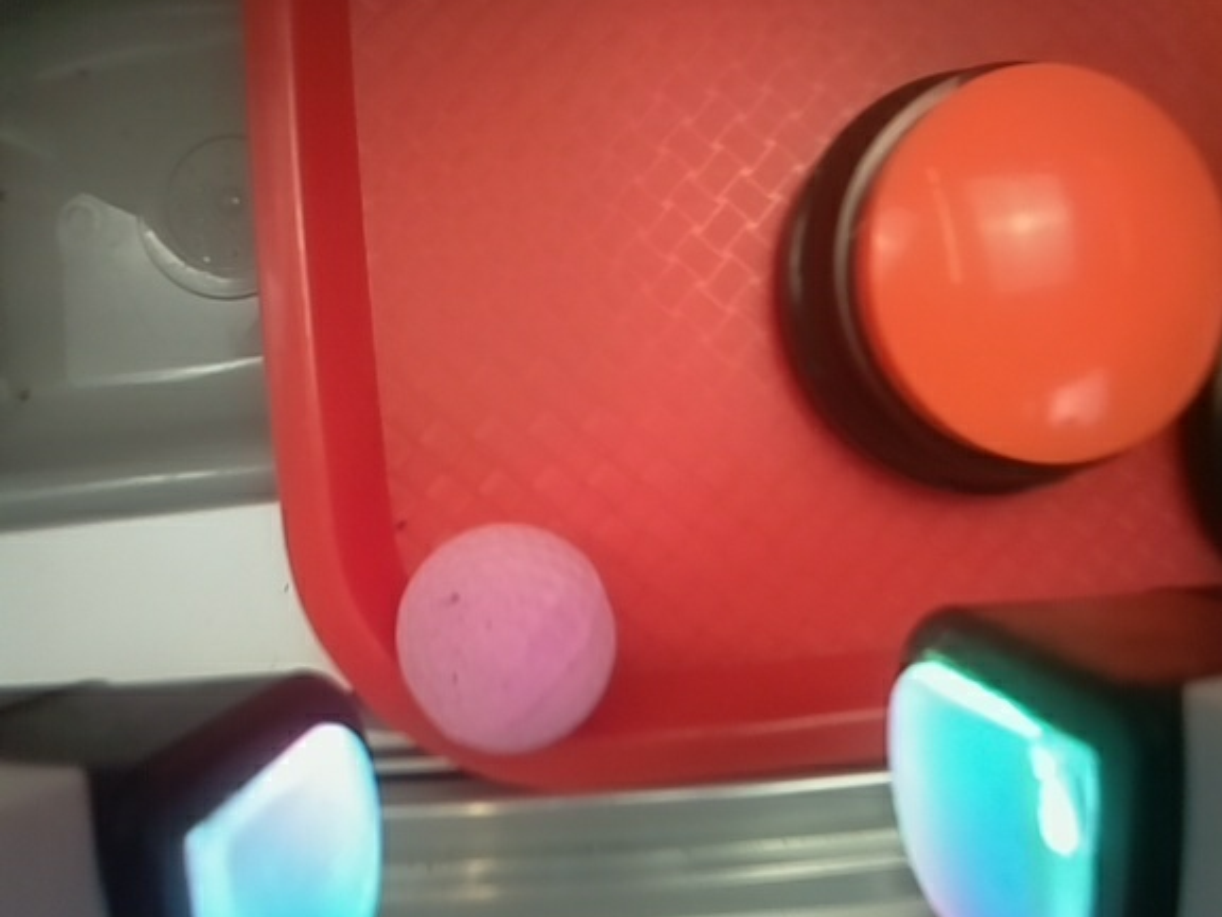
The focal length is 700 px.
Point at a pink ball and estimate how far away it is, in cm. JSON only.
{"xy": [505, 639], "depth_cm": 12.5}
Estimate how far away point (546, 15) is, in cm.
15.1
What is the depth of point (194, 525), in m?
0.15
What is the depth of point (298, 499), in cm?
13.7
